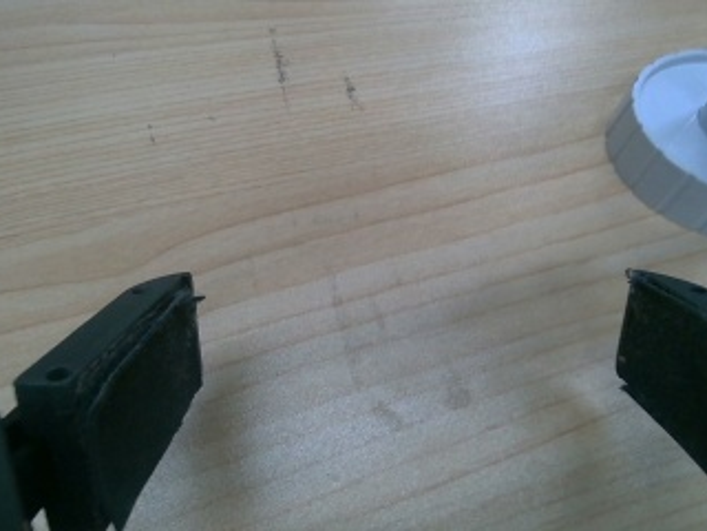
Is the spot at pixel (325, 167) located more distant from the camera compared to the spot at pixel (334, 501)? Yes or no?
yes
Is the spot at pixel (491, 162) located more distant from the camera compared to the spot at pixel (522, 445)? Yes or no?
yes
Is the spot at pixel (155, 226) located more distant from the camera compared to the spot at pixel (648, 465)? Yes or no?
yes
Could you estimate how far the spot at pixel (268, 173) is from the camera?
It's about 5.3 inches away.
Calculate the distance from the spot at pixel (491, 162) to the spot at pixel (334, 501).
approx 3.8 inches
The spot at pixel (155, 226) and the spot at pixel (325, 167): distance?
Straight line: 1.9 inches.
